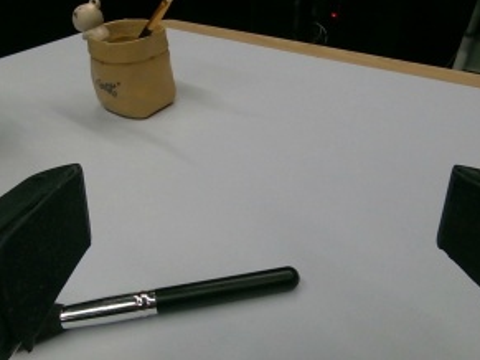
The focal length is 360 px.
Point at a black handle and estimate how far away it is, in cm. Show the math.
Position in the image: (183, 298)
Opposite edges: (157, 301), (297, 276)
Apparent size = sqrt((297 - 157)**2 + (301 - 276)**2) = 142 px
True size ~ 7.1 cm
Depth = focal length * true size / apparent size = 360 * 7.1 / 142 = 18.0 cm
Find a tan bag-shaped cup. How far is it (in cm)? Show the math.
Position in the image: (129, 60)
Opposite edges: (91, 75), (169, 63)
Apparent size = sqrt((169 - 91)**2 + (75 - 63)**2) = 79 px
True size ~ 7.6 cm
Depth = focal length * true size / apparent size = 360 * 7.6 / 79 = 34.6 cm
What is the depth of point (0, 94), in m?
0.418
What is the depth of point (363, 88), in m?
0.379
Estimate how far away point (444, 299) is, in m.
0.179
